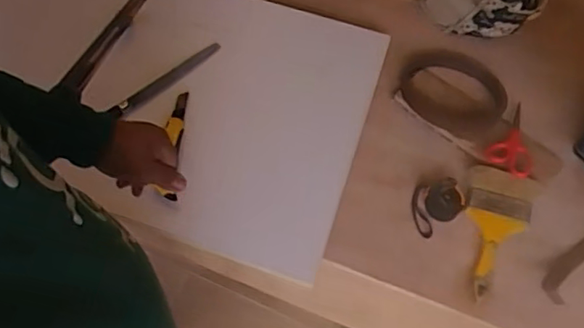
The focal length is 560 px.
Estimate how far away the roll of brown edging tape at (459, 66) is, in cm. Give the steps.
Opposite edges: (402, 65), (502, 117)
Physical size across the view: about 20.7 cm
Apparent size = sqrt((502 - 402)^2 + (117 - 65)^2) = 113 px
Depth = focal length * physical size / apparent size = 560 * 20.7 / 113 = 102.6 cm
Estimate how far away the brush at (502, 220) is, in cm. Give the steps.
Opposite edges: (515, 176), (476, 299)
Physical size across the view: about 19.9 cm
Apparent size = sqrt((515 - 476)^2 + (299 - 176)^2) = 129 px
Depth = focal length * physical size / apparent size = 560 * 19.9 / 129 = 86.4 cm
